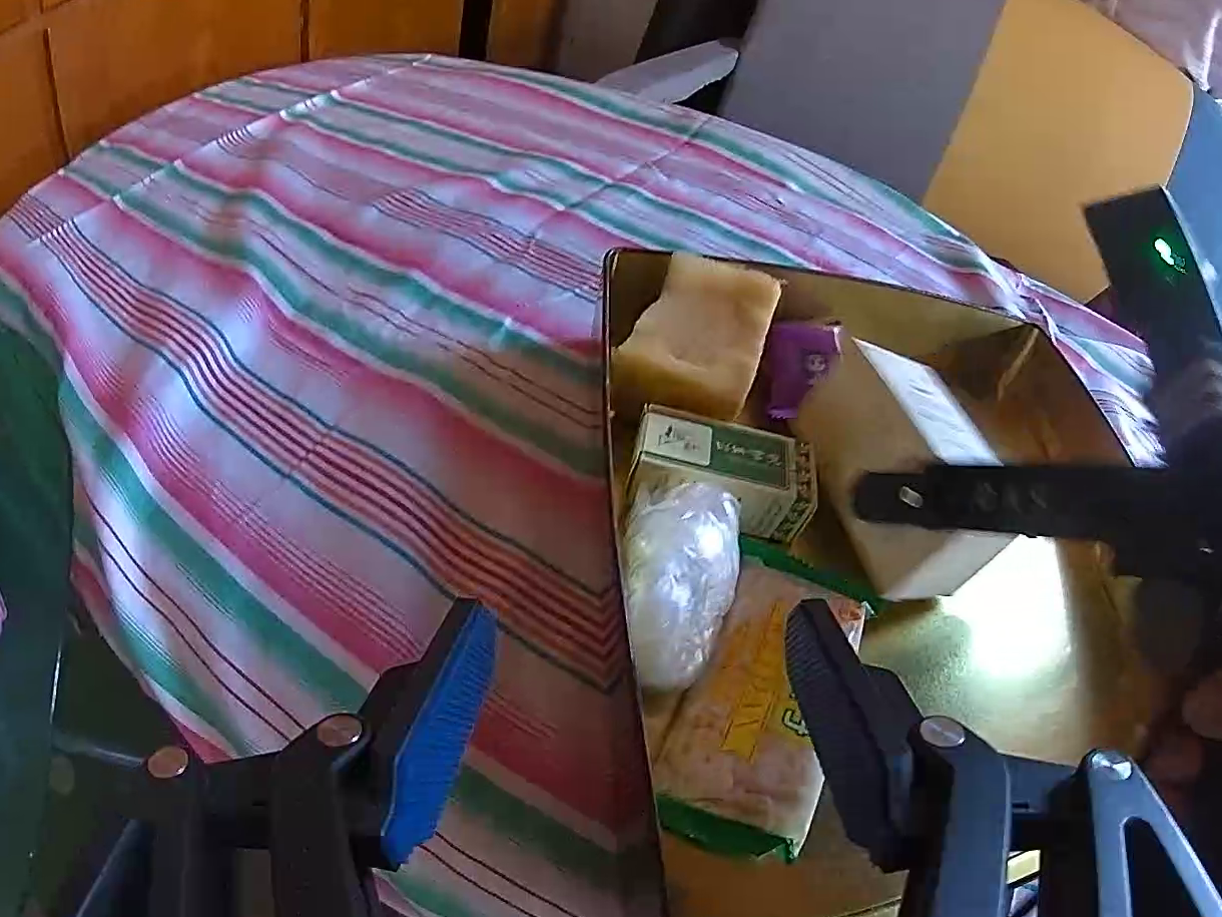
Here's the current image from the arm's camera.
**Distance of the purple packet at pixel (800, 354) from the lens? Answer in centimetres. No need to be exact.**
Roughly 29 centimetres

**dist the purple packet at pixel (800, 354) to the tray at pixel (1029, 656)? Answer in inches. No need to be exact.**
Roughly 7 inches

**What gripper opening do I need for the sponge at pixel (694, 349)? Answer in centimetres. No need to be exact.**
Roughly 5 centimetres

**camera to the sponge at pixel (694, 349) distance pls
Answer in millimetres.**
Roughly 250 millimetres

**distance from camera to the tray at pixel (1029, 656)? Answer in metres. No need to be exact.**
Roughly 0.23 metres

